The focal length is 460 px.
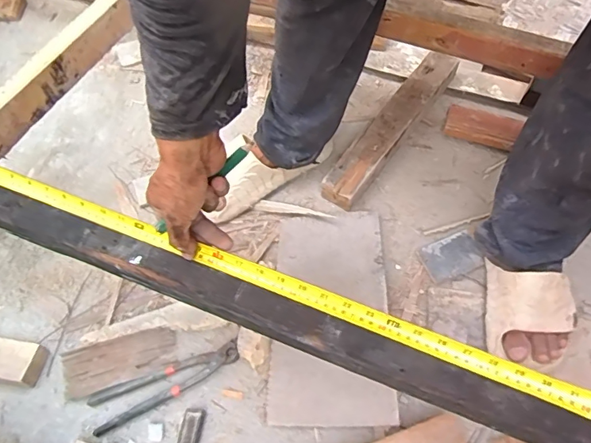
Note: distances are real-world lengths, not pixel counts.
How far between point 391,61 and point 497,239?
515 mm

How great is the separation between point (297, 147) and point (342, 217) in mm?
149

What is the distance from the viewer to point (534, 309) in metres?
0.668

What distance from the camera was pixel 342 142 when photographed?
36.41 inches

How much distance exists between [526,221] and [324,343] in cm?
41.0

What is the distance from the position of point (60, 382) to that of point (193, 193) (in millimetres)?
468

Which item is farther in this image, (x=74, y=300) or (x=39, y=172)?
(x=39, y=172)

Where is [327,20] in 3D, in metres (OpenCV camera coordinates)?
(0.044, -0.276, 0.632)

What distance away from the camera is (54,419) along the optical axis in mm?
700

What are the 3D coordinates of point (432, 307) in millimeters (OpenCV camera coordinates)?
(224, 141, 741)

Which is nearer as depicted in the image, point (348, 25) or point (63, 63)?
point (348, 25)

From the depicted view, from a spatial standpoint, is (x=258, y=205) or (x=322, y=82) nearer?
(x=322, y=82)

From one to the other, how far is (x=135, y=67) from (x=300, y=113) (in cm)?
49.3

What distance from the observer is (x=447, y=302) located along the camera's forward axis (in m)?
0.743

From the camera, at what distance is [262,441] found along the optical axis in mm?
655

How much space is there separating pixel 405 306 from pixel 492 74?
1.898 ft

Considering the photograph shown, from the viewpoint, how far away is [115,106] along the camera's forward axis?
3.279 ft

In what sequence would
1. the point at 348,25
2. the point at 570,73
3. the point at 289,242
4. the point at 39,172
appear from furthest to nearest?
the point at 39,172, the point at 289,242, the point at 348,25, the point at 570,73

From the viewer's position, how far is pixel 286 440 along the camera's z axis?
2.147 ft

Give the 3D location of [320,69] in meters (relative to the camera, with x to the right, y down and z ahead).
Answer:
(0.038, -0.231, 0.694)

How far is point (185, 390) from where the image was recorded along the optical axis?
0.696 metres

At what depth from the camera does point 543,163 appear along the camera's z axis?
0.591m

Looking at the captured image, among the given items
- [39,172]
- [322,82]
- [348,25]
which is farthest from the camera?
[39,172]
